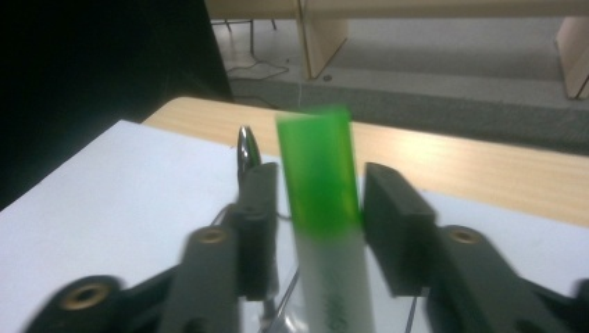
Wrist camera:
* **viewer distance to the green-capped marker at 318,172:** 8 centimeters
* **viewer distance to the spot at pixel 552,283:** 18 centimeters
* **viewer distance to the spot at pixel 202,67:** 121 centimeters
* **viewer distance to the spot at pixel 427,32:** 195 centimeters
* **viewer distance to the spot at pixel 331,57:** 190 centimeters
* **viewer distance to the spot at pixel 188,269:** 6 centimeters
